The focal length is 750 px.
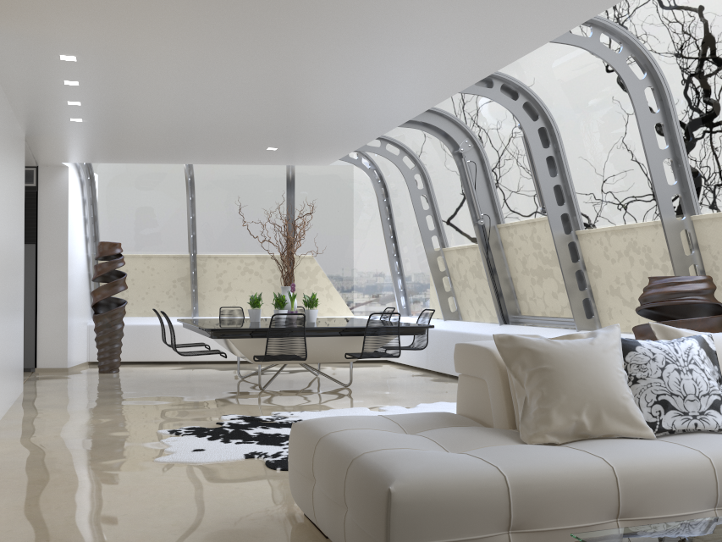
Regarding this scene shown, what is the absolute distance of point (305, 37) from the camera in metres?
5.29

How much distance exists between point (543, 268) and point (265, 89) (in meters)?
3.67

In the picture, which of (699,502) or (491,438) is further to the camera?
(491,438)

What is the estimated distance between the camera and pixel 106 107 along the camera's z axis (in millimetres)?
7204

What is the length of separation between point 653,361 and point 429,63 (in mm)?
3290

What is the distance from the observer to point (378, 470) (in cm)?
271

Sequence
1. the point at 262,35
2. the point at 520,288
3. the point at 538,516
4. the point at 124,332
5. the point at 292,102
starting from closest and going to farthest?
the point at 538,516 < the point at 262,35 < the point at 292,102 < the point at 520,288 < the point at 124,332

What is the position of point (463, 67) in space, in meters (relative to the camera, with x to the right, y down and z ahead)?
(0.81, -1.62, 6.00)

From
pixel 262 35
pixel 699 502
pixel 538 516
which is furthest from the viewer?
pixel 262 35

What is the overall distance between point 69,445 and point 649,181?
5174 mm

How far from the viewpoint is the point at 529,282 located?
8.66 m

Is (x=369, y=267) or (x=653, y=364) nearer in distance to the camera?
(x=653, y=364)

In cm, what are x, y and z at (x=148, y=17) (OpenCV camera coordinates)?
(-138, -165, 487)

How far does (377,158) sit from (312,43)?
593 cm

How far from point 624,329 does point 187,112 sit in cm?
478

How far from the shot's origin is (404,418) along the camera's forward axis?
3.73 m

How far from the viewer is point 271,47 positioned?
216 inches

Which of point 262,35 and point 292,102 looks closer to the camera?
point 262,35

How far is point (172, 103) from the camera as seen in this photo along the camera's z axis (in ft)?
23.3

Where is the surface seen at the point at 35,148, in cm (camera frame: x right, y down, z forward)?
(-403, -152, 924)

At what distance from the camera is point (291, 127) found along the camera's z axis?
812 centimetres

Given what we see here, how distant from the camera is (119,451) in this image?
5.20 meters

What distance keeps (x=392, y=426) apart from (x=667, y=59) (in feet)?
13.2
